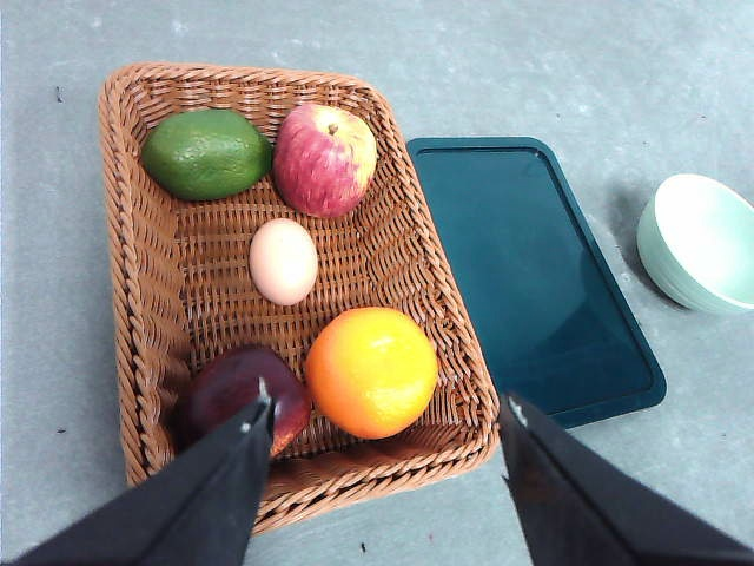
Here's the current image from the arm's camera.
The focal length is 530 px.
How broad is the red-yellow apple? I need it in mm.
approximately 69 millimeters
How broad is the green avocado? I need it in mm.
approximately 57 millimeters
How broad is the egg? I need it in mm.
approximately 43 millimeters
which one closer to camera, the red-yellow apple or the dark purple fruit?
the dark purple fruit
